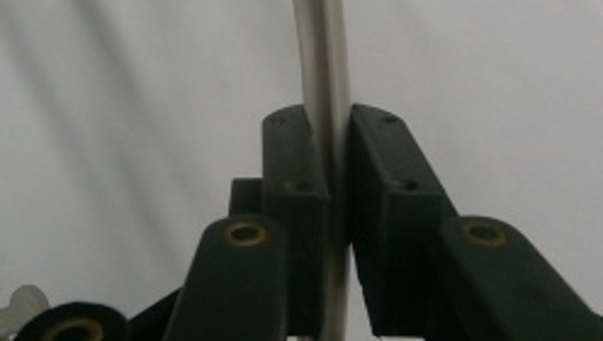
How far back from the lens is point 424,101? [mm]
245 mm
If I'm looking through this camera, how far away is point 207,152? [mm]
213 mm
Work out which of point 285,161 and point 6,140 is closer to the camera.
Point 285,161
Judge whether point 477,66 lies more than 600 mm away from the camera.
No
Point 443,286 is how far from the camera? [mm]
74 mm
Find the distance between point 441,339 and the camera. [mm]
77 mm
